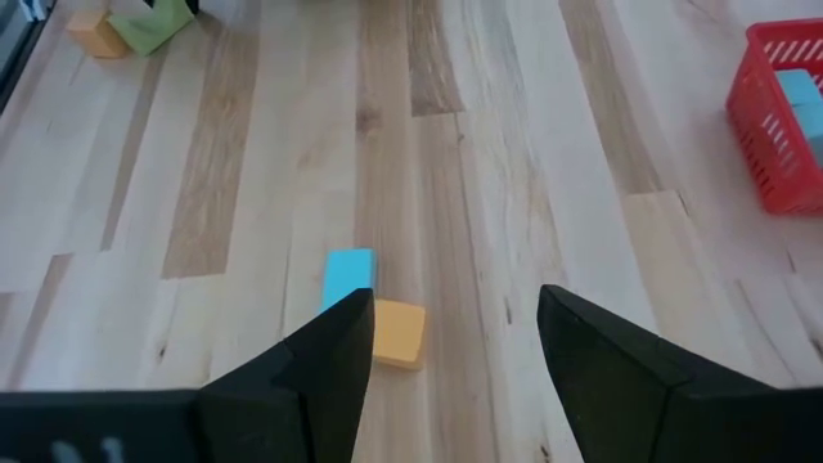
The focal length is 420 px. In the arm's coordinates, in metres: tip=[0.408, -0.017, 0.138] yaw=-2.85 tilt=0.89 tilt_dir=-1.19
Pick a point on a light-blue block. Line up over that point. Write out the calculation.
Light-blue block: at (350, 263)
Where the gripper would land: (464, 393)
Gap right in the image ≈ -0.064 m
Gap up in the image ≈ 0.072 m
Image right, in the arm's axes = (cos(yaw), sin(yaw)) = (cos(-2.85), sin(-2.85)) = (-0.958, -0.287)
Image up, in the arm's axes = (-sin(yaw), cos(yaw)) = (0.287, -0.958)
Move = gap right · image right + gap up · image up = -0.064 · (-0.958, -0.287) + 0.072 · (0.287, -0.958) = (0.082, -0.051) m
New position = tip + move = (0.408, -0.017) + (0.082, -0.051) = (0.490, -0.068) m
Distance to move = √(0.082² + (-0.051)²) = 0.097 m
Lined up before moving (within 0.02 m)? 0.097 ≥ 0.02, so no
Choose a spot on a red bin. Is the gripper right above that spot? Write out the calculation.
Red bin: at (787, 40)
Where the gripper would land: (464, 393)
Gap right in the image ≈ 0.205 m
Gap up in the image ≈ 0.189 m
Image right, in the arm's axes = (cos(yaw), sin(yaw)) = (cos(-2.85), sin(-2.85)) = (-0.958, -0.287)
Image up, in the arm's axes = (-sin(yaw), cos(yaw)) = (0.287, -0.958)
Move = gap right · image right + gap up · image up = 0.205 · (-0.958, -0.287) + 0.189 · (0.287, -0.958) = (-0.142, -0.240) m
New position = tip + move = (0.408, -0.017) + (-0.142, -0.240) = (0.266, -0.257) m
Distance to move = √((-0.142)² + (-0.240)²) = 0.279 m
Lined up (within 0.02 m)? 0.279 ≥ 0.02, so no
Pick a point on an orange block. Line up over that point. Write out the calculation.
Orange block: at (399, 317)
Where the gripper would land: (464, 393)
Gap right in the image ≈ -0.032 m
Gap up in the image ≈ 0.034 m
Image right, in the arm's axes = (cos(yaw), sin(yaw)) = (cos(-2.85), sin(-2.85)) = (-0.958, -0.287)
Image up, in the arm's axes = (-sin(yaw), cos(yaw)) = (0.287, -0.958)
Move = gap right · image right + gap up · image up = -0.032 · (-0.958, -0.287) + 0.034 · (0.287, -0.958) = (0.040, -0.023) m
New position = tip + move = (0.408, -0.017) + (0.040, -0.023) = (0.448, -0.040) m
Distance to move = √(0.040² + (-0.023)²) = 0.046 m
Lined up before moving (within 0.02 m)? 0.046 ≥ 0.02, so no
